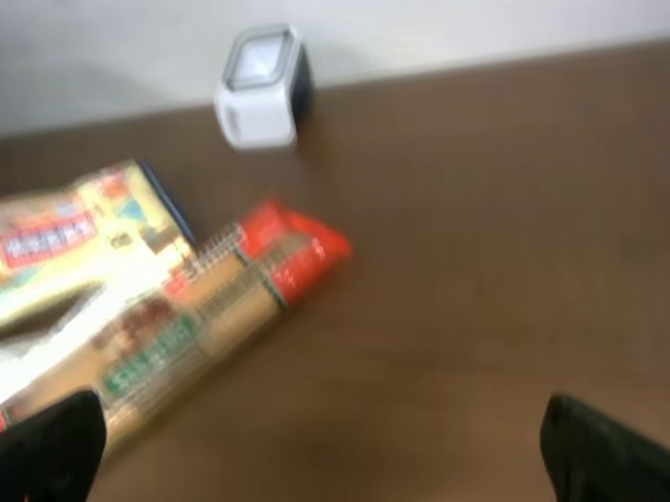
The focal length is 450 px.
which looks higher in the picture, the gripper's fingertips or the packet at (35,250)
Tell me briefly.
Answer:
In the picture, the packet at (35,250) appears higher than the gripper's fingertips.
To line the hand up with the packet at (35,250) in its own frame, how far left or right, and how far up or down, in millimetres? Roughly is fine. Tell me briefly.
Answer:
You'd move 260 millimeters left and 99 millimeters down.
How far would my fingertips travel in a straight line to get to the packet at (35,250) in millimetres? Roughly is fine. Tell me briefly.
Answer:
I estimate 406 millimeters.
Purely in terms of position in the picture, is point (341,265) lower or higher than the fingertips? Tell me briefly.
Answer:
In the picture, point (341,265) appears higher than the fingertips.
